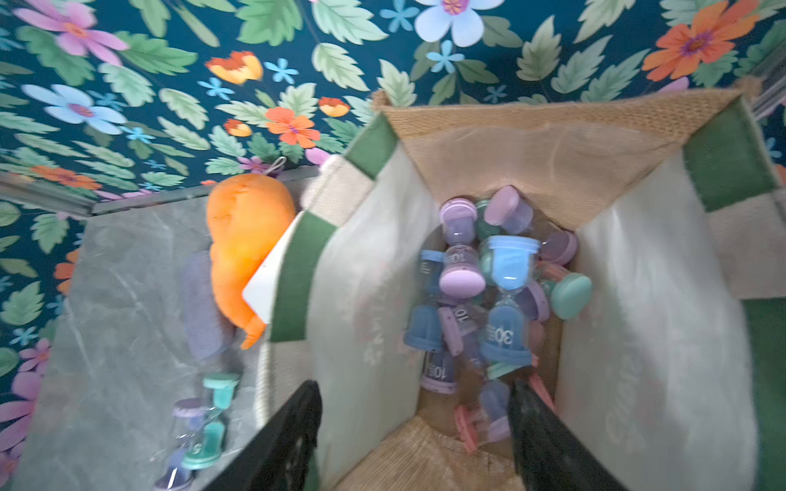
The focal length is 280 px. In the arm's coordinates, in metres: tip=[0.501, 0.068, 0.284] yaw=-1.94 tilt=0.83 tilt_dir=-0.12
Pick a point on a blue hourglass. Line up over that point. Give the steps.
Blue hourglass: pixel (508, 298)
Where the gripper would land: (461, 359)
Gap right in the image ≈ 0.052 m
Gap up in the image ≈ 0.057 m
Image right, in the arm's axes = (cos(yaw), sin(yaw)) = (cos(-1.94), sin(-1.94)) = (-0.361, -0.933)
Image up, in the arm's axes = (-sin(yaw), cos(yaw)) = (0.933, -0.361)
Move = gap right × image right + gap up × image up = 0.052 × (-0.361, -0.933) + 0.057 × (0.933, -0.361) = (0.034, -0.069) m
Target = tip + move = (0.501, 0.068) + (0.034, -0.069) = (0.535, -0.001) m
Distance to move = √(0.034² + (-0.069)²) = 0.077 m
Lined up already (within 0.02 m)? 0.077 ≥ 0.02, so no
